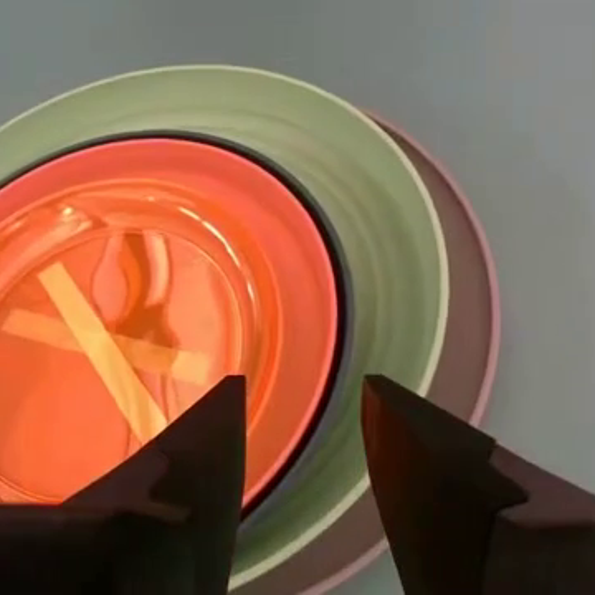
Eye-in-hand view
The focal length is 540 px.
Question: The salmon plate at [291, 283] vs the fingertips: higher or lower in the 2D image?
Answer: Higher.

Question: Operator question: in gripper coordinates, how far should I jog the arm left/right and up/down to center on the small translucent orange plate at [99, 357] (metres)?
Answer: Left 0.074 m; down 0.042 m.

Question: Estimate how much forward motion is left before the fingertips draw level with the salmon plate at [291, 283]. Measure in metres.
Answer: 0.101 m.

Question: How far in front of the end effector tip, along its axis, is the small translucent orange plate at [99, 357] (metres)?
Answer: 0.104 m.

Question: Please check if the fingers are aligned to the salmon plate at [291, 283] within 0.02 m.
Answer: Yep.

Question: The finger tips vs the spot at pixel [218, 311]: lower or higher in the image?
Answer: Lower.

